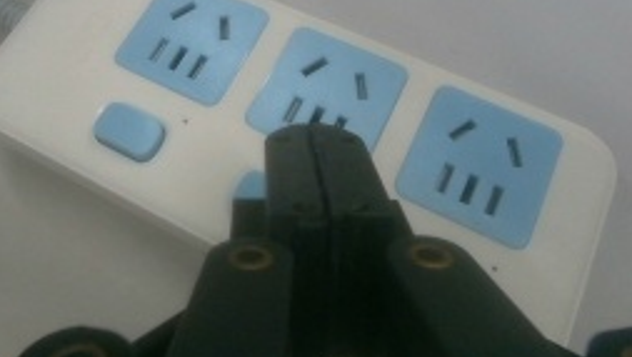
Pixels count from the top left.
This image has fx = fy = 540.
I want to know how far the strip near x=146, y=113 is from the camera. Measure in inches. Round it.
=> 5 inches
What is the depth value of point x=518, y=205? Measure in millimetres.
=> 138 millimetres
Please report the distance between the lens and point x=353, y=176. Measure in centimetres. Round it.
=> 9 centimetres
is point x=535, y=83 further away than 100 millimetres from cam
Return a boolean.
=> true
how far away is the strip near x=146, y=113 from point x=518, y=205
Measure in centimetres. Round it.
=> 10 centimetres
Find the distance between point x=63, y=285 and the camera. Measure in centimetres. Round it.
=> 15 centimetres
